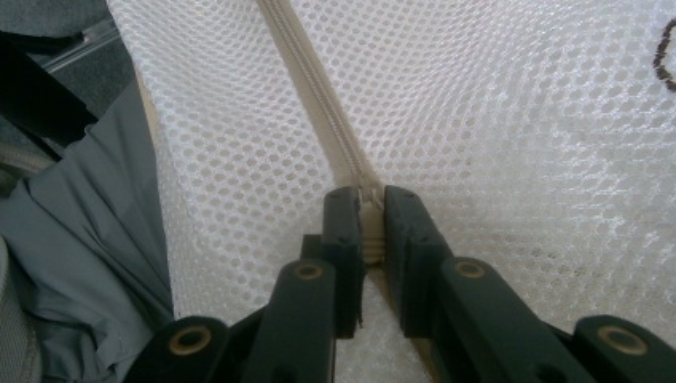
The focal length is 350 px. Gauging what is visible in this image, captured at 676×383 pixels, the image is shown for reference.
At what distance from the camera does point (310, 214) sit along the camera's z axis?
96 mm

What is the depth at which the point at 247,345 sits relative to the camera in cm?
6.2

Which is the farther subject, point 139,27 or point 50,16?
point 50,16

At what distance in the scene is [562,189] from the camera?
102mm

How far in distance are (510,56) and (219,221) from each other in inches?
3.74

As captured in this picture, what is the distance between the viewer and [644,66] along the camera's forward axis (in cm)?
9.3

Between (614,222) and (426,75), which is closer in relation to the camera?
(614,222)

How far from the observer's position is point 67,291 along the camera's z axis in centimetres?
20.6

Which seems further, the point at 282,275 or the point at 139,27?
the point at 139,27

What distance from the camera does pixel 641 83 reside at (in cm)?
9.3

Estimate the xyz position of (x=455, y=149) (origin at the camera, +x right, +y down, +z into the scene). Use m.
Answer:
(0.033, -0.012, 0.097)

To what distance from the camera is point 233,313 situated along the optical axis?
0.292ft

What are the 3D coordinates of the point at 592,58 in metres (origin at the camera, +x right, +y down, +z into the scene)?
(0.075, -0.039, 0.101)

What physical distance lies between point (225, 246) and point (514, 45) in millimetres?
98

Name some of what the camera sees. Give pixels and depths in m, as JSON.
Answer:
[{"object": "zipper", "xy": [319, 96], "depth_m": 0.109}]

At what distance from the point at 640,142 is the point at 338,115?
0.270ft

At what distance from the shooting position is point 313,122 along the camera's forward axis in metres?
0.105

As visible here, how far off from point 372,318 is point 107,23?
1328 millimetres
